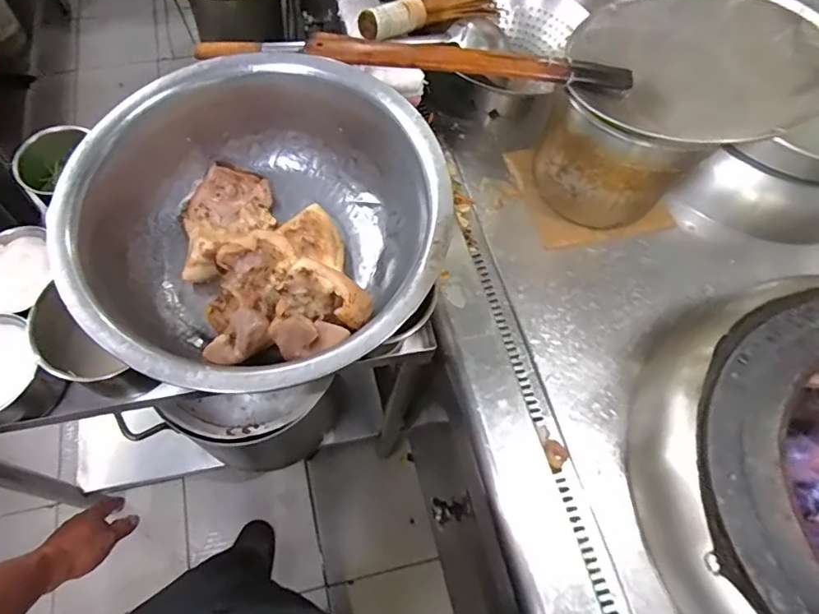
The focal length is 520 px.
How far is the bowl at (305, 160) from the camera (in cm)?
56.3
